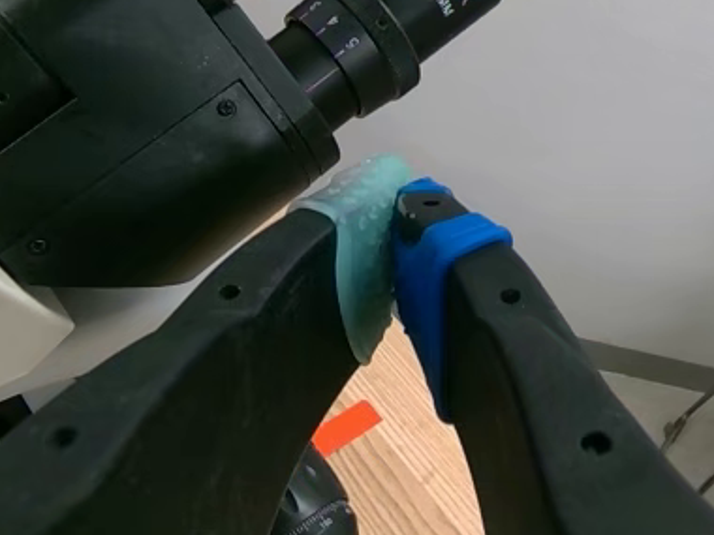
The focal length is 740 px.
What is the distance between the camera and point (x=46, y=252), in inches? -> 6.5in
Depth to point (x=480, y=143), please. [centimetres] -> 120.8cm
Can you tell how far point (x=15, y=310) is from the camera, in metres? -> 0.160m
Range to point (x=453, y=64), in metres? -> 1.107m
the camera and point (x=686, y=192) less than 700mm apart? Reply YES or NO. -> NO
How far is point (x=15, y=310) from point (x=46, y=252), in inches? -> 0.5in
